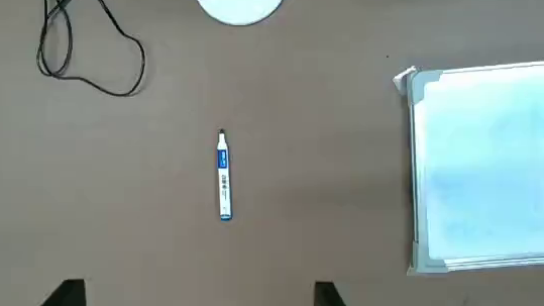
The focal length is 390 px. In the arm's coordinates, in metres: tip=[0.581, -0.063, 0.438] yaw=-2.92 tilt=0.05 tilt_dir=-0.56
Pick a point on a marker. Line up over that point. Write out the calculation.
Marker: at (224, 178)
Going straight down, the gripper lands at: (232, 167)
Error right in the picture: about -0.013 m
Error up in the picture: about -0.016 m
Picture right, in the arm's axes = (cos(yaw), sin(yaw)) = (cos(-2.92), sin(-2.92)) = (-0.976, -0.220)
Picture up, in the arm's axes = (-sin(yaw), cos(yaw)) = (0.220, -0.976)
Move = error right * picture right + error up * picture up = -0.013 * (-0.976, -0.220) + (-0.016) * (0.220, -0.976) = (0.009, 0.018) m
Goal = tip + move = (0.581, -0.063) + (0.009, 0.018) = (0.590, -0.045) m
Distance to move = sqrt(0.009^2 + 0.018^2) = 0.02012 m
Already lined up (within 0.02 m)? 0.02012 >= 0.02, so no
